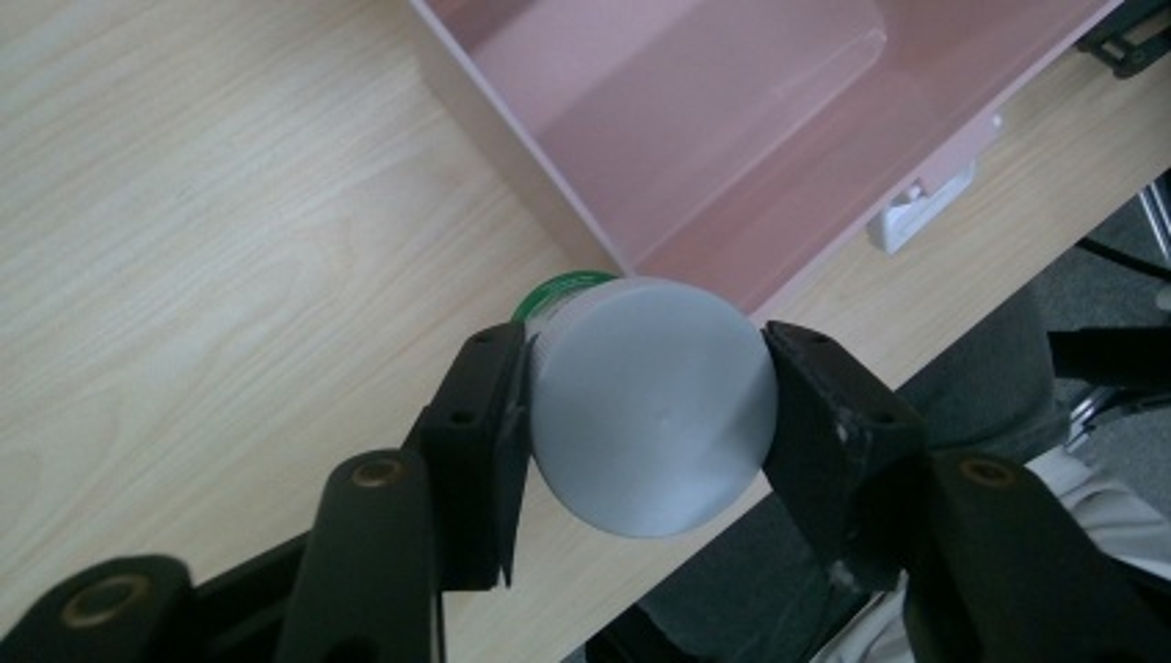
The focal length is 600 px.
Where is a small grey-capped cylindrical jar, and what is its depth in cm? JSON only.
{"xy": [650, 407], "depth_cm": 8.9}
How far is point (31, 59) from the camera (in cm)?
23.4
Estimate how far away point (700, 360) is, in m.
0.090
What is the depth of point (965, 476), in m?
0.066
